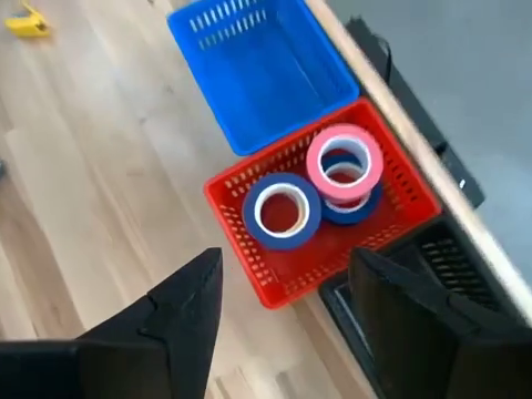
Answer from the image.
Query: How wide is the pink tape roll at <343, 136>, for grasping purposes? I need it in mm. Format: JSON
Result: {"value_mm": 60}
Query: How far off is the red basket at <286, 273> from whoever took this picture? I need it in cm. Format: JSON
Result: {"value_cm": 32.2}
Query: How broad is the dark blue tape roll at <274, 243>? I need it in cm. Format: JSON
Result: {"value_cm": 6.2}
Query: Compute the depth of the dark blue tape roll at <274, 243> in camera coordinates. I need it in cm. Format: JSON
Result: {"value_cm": 28.0}
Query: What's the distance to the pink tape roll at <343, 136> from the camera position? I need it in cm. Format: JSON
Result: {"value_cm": 28.9}
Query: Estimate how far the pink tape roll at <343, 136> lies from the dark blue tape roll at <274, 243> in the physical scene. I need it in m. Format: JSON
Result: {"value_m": 0.102}
